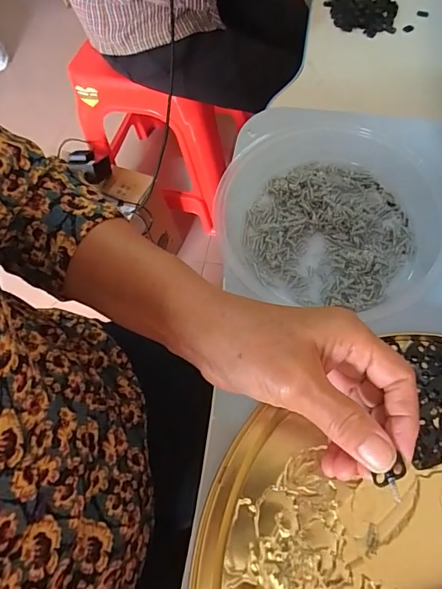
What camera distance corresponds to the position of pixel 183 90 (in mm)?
771

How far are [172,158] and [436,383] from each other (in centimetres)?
129.9

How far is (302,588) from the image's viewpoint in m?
0.277

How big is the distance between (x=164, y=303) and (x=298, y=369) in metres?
0.092

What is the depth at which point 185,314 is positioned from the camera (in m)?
0.250

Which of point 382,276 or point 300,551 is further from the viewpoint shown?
point 382,276

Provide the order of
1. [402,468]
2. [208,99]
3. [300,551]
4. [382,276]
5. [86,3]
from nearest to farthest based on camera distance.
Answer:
[402,468], [300,551], [382,276], [86,3], [208,99]

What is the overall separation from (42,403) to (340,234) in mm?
249

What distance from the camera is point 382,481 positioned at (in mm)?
220

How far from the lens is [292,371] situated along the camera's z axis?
215 mm

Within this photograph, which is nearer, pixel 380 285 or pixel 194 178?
pixel 380 285

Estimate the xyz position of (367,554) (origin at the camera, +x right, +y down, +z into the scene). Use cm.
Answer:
(9.3, 15.8, 27.8)

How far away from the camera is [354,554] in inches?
10.98

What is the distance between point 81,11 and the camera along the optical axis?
702 millimetres

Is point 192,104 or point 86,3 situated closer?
point 86,3

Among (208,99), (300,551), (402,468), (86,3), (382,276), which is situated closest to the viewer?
(402,468)

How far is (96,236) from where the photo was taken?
0.299 meters

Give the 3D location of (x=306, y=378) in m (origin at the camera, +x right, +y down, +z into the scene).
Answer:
(0.044, 0.040, 0.214)

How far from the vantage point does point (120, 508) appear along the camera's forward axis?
1.111 feet

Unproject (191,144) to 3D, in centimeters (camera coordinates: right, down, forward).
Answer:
(-6.7, -35.3, 93.3)

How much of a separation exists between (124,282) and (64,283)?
68mm

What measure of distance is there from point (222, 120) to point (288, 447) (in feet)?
3.619

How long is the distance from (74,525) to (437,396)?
0.837 ft
